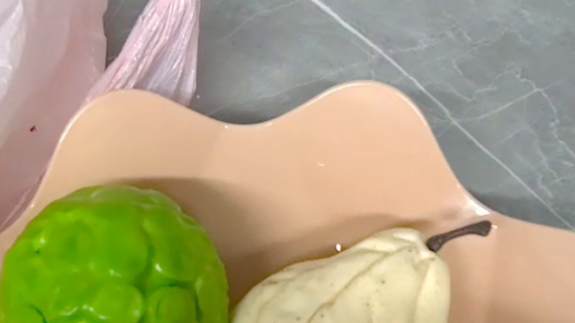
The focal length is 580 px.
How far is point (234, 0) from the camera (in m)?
0.313
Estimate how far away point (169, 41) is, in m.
0.232
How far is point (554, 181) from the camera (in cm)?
27.3
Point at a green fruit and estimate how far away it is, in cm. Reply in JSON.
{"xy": [114, 277], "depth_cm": 15.5}
